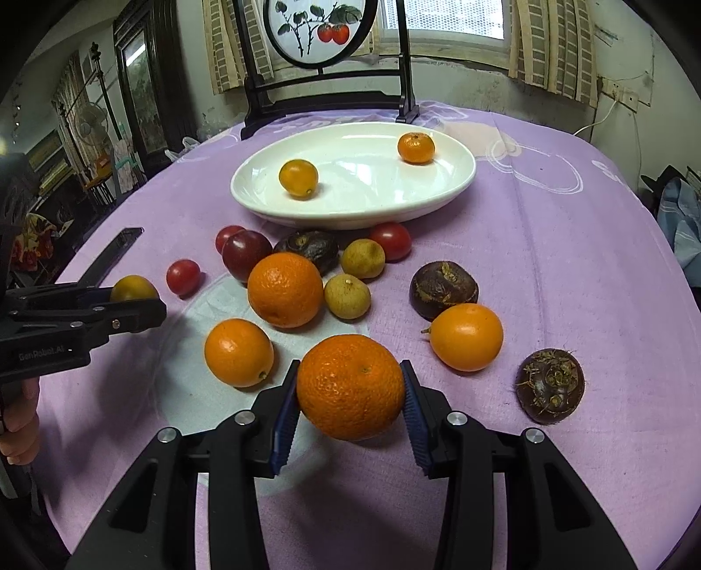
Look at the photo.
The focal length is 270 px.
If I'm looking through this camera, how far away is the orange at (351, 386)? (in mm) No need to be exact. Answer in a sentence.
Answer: That's 90 mm.
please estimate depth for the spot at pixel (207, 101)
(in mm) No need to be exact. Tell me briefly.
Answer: Estimated at 1092 mm.
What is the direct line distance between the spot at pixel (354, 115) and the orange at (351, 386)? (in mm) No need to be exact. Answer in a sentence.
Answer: My estimate is 533 mm.
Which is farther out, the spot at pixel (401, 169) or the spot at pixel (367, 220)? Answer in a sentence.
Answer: The spot at pixel (401, 169) is further away.
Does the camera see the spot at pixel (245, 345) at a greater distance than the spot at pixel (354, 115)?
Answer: no
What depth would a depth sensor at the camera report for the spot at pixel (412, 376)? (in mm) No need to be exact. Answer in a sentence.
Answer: The camera is 101 mm from the spot at pixel (412, 376).
